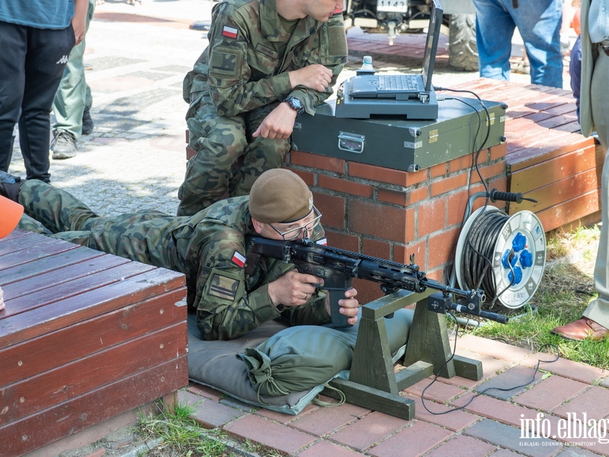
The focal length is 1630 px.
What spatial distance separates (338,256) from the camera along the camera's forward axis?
633cm

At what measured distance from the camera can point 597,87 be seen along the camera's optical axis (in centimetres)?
754

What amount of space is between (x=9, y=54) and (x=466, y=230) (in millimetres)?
3009

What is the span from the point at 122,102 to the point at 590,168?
7.96m

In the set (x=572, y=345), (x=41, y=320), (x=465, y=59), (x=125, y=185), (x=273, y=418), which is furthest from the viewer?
(x=465, y=59)

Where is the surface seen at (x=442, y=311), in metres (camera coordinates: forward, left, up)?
(6.07, -0.51, -0.31)

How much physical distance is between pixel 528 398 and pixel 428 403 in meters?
0.40

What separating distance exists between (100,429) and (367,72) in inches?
145

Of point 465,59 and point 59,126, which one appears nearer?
point 59,126

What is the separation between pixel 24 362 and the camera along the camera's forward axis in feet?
15.8

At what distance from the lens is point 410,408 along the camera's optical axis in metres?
5.92

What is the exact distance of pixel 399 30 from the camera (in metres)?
19.4

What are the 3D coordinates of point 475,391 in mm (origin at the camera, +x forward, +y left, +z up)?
(6399, -669, -639)

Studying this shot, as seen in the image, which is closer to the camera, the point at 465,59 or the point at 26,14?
the point at 26,14

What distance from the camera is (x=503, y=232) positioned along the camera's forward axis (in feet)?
25.5

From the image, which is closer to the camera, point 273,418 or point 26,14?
point 273,418

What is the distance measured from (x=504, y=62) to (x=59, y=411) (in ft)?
29.1

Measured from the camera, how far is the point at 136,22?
2761 centimetres

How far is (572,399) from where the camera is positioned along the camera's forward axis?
6308 mm

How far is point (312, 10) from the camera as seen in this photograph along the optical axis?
7.69 meters

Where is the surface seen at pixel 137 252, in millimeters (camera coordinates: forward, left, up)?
(7462, 763, -111)

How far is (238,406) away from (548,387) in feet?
4.12

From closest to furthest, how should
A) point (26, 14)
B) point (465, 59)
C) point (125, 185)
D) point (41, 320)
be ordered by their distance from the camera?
1. point (41, 320)
2. point (26, 14)
3. point (125, 185)
4. point (465, 59)
